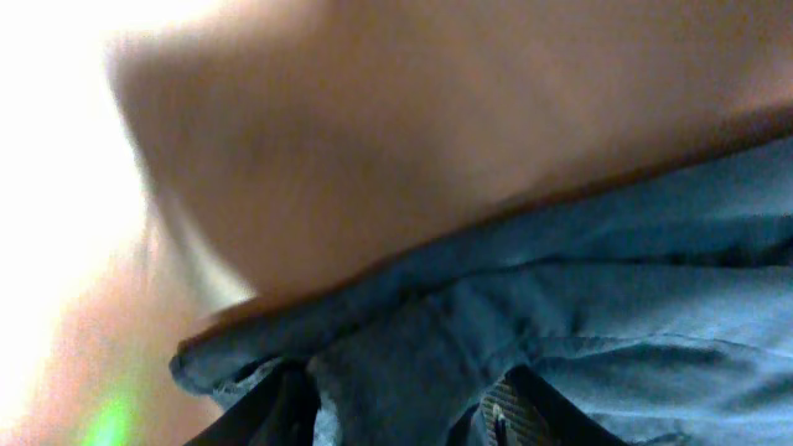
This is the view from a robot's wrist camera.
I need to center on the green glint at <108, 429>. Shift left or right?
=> Left
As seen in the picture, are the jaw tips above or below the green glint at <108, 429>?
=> Above
